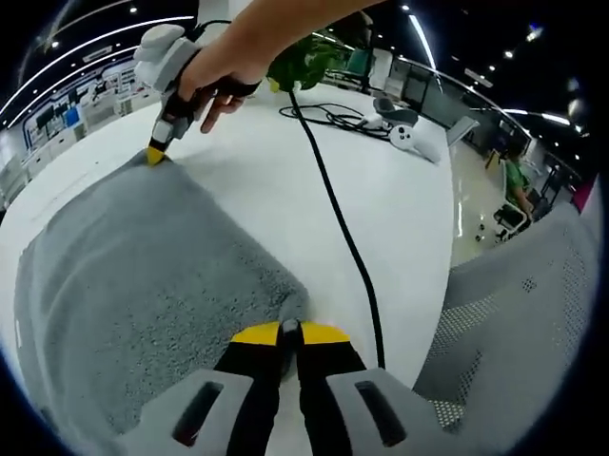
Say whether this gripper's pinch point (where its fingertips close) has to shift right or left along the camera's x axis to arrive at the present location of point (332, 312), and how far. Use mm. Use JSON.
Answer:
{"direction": "right", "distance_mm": 27}

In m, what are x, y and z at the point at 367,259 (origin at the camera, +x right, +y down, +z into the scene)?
(0.061, 0.024, 0.173)

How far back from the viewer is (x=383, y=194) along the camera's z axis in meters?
0.252

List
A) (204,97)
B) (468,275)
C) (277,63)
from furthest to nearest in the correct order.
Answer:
(277,63)
(204,97)
(468,275)

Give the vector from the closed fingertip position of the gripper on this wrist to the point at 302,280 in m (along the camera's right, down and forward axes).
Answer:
(0.005, -0.014, 0.028)

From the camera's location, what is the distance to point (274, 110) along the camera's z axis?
0.478 meters

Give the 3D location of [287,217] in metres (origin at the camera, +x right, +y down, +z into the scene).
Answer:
(-0.011, -0.015, 0.197)

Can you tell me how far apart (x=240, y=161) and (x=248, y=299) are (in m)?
0.204

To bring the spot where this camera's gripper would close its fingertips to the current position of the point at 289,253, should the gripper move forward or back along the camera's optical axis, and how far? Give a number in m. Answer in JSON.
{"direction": "forward", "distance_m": 0.044}

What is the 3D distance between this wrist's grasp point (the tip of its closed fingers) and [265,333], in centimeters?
3.5

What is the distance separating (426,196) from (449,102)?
6.444 m

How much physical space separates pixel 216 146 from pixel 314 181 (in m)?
0.178

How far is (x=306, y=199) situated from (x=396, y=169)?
0.202 meters

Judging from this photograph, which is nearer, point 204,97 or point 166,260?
point 166,260

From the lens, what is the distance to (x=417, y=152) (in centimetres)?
41.9

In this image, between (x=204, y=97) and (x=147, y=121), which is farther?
(x=147, y=121)

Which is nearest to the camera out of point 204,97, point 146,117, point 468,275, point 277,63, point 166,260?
point 166,260

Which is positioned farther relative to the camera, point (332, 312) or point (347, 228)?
point (347, 228)

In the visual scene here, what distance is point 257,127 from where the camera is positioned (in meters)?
0.365

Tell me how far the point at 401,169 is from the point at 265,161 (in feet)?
0.780

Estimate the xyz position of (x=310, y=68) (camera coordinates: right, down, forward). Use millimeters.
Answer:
(30, -429, 400)

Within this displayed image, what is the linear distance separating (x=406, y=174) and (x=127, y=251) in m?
0.407

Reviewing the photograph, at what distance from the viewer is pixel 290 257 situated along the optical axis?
16.5 cm

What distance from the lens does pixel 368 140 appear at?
40.0 cm

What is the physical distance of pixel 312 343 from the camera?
0.086 m

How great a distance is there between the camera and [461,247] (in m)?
1.381

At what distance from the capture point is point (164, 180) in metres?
0.199
